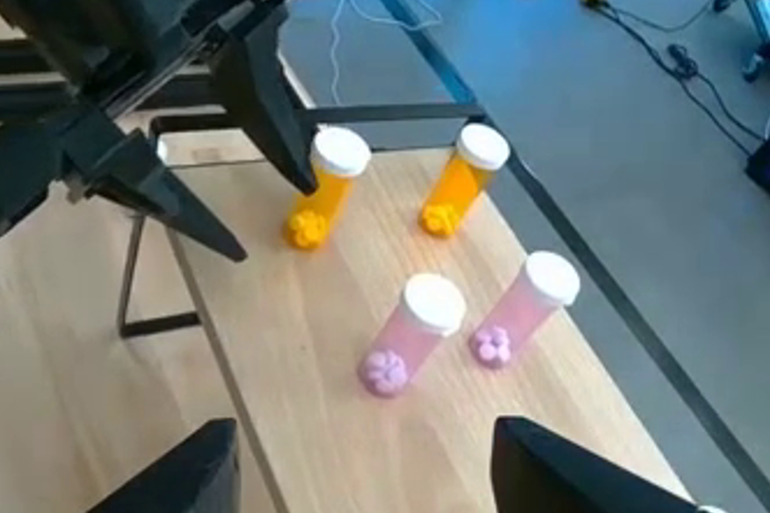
[request] If the end effector should aim straight at the orange medicine bottle near (481, 152), what in-plane move is needed?
(A) right by 7.6 cm / up by 0.1 cm (B) left by 7.6 cm / up by 0.1 cm
[reply] A
[request] Where does the pink bottle near (548, 284) sit laterally compared with the fingertips?
(A) left by 9.5 cm (B) right by 9.5 cm
[reply] B
[request] Say how far the tool tip is from the white cap near (434, 302).
(A) 88.4 cm (B) 19.6 cm (C) 41.7 cm (D) 9.3 cm
[reply] B
[request] Along the approach direction, how far must the gripper still advance to reach the pink bottle near (548, 284)?
(A) 34.0 cm (B) 21.7 cm
[reply] B
[request] Range to the orange medicine bottle near (481, 152)?
(A) 37.3 cm (B) 22.0 cm
[reply] A
